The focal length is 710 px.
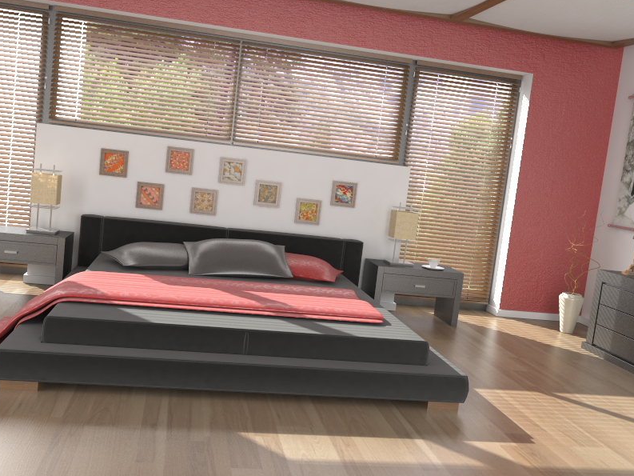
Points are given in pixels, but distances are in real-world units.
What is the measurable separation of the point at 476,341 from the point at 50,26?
4.00 m

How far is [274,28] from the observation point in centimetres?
559

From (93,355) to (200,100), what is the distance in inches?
120

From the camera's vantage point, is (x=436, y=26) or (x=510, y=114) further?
(x=510, y=114)

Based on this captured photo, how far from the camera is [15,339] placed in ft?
10.5

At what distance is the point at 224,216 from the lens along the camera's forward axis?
220 inches

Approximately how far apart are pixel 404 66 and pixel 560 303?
92.9 inches

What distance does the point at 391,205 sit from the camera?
5.82 meters

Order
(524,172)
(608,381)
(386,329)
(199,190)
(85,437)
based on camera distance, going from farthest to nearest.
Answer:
1. (524,172)
2. (199,190)
3. (608,381)
4. (386,329)
5. (85,437)

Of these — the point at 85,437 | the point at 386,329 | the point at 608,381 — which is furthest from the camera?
the point at 608,381

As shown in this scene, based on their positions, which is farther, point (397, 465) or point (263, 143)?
point (263, 143)

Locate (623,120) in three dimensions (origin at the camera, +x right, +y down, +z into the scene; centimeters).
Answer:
(261, -100, 604)

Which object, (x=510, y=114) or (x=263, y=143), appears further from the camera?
(x=510, y=114)

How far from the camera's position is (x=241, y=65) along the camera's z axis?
18.9ft

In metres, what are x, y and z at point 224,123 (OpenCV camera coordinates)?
(-0.75, -0.93, 5.79)

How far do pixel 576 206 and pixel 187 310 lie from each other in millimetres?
3978

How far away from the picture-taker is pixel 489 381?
4099mm

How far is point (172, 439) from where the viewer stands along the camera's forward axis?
276cm

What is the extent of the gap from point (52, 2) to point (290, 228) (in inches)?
96.7

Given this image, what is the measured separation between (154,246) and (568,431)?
2904mm

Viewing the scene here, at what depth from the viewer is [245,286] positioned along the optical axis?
14.2ft

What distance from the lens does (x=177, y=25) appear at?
5605 mm

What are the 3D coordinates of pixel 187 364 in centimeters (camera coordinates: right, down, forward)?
(-59, 57, 320)
